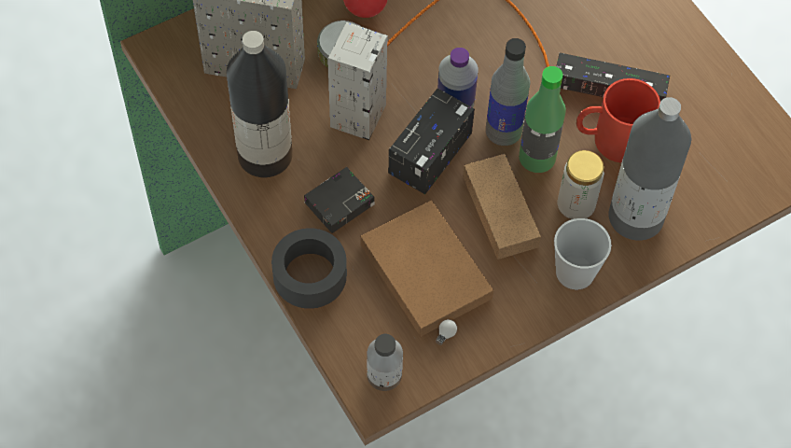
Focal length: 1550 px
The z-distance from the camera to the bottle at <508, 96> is 2.38 m.
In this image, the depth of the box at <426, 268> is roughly 2.36 m.
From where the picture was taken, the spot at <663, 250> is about 2.41 m away.
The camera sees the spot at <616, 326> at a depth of 3.20 m.
